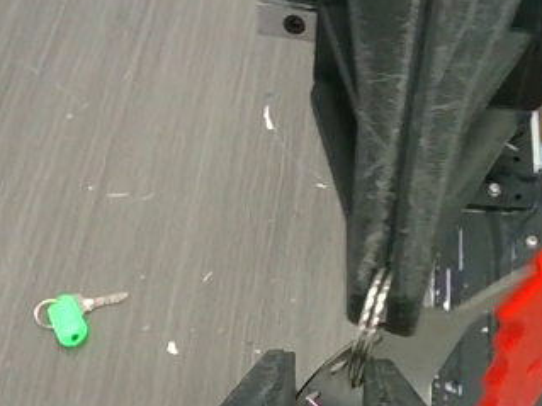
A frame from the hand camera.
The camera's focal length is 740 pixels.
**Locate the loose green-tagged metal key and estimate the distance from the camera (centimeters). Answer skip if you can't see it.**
[67, 320], 55.4cm

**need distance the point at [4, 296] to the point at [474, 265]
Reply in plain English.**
The point at [4, 296] and the point at [474, 265] sit about 36.6cm from each other.

